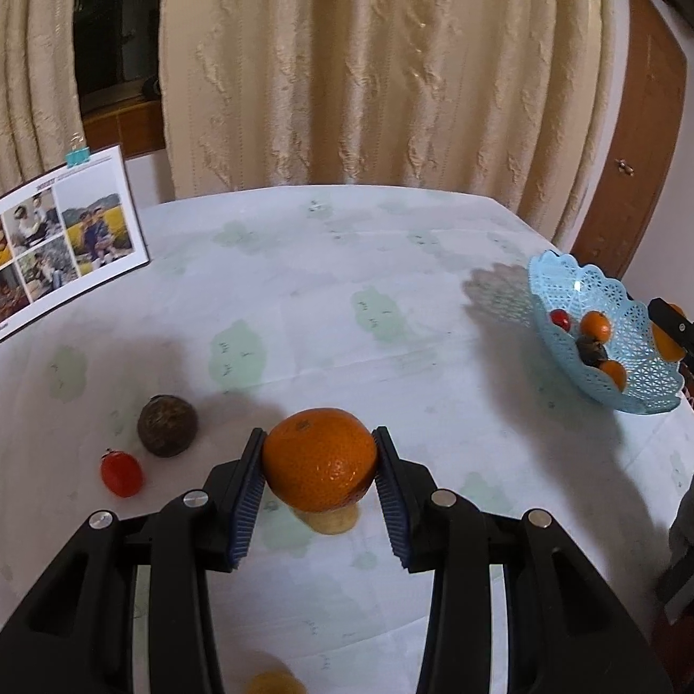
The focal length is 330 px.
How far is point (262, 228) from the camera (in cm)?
37.1
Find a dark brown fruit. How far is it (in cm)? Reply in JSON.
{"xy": [167, 427], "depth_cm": 17.6}
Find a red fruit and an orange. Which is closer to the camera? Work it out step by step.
Red fruit: at (123, 475), depth ~ 15.2 cm
Orange: at (318, 456), depth ~ 9.2 cm
Comparison: 9.2 < 15.2
Closer: orange
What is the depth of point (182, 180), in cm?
52.6
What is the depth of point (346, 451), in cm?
9.4
